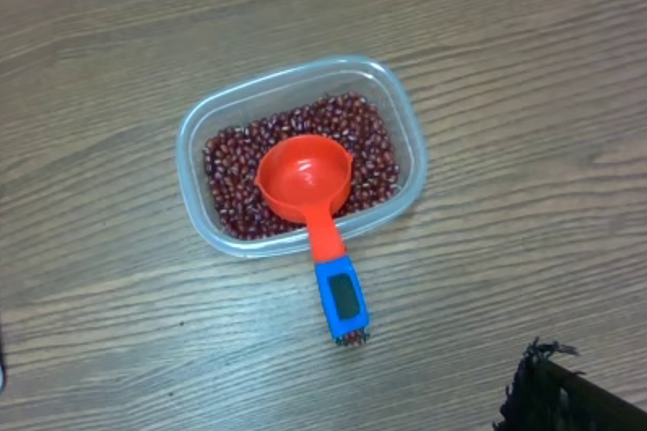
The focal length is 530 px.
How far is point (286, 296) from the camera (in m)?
0.396
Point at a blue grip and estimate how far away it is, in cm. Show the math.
Pixel: (343, 300)
Edges: (331, 261), (352, 331)
Apparent span = √((352 - 331)² + (331 - 261)²) = 73 px
Real span ≈ 4.1 cm
Distance from the camera = focal length × real span / apparent span = 530 × 4.1 / 73 = 29.8 cm
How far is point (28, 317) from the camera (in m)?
0.412
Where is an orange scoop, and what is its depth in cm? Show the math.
Pixel: (303, 179)
Edges: (264, 195), (345, 201)
Apparent span = √((345 - 264)² + (201 - 195)²) = 81 px
Real span ≈ 5.9 cm
Distance from the camera = focal length × real span / apparent span = 530 × 5.9 / 81 = 38.6 cm
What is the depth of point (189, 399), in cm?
38.5
